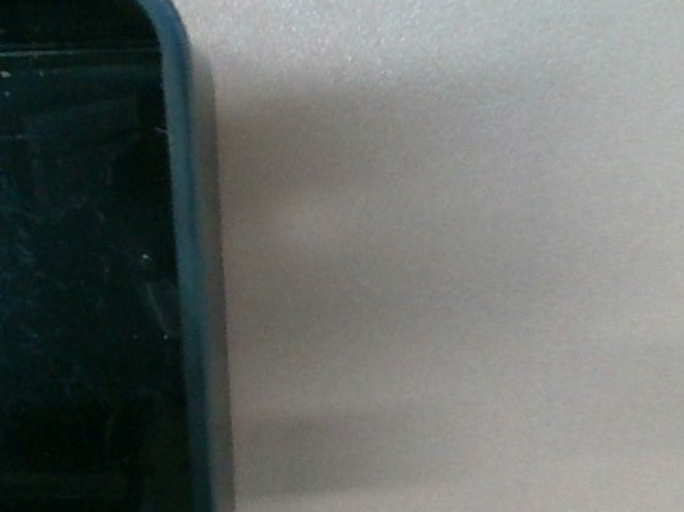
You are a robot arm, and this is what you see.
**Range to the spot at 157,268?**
8.0 in

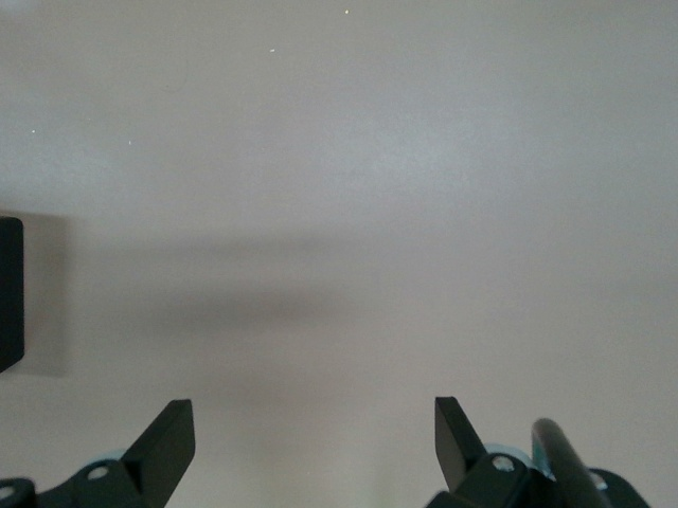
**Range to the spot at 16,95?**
22.6 in

